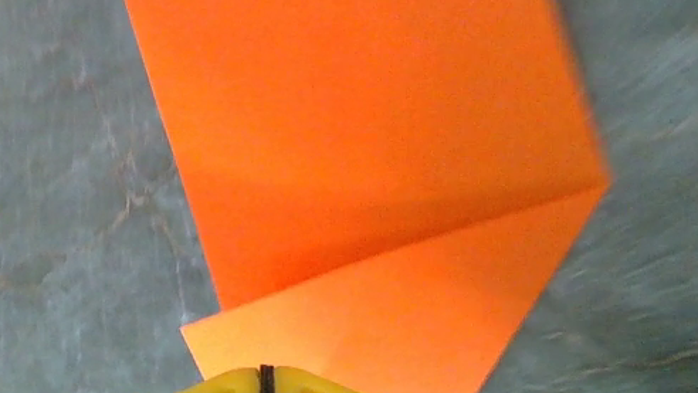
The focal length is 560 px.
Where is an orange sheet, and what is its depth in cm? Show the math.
Position in the image: (344, 13)
Endpoints: (173, 149), (574, 70)
Size in pixels = √((574 − 173)² + (149 − 70)²) = 409 px
Physical size ≈ 9.4 cm
Distance from the camera = focal length × physical size ÷ size in pixels = 560 × 9.4 ÷ 409 = 12.9 cm
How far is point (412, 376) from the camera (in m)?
0.128
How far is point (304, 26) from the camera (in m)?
0.135
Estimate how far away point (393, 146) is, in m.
0.128
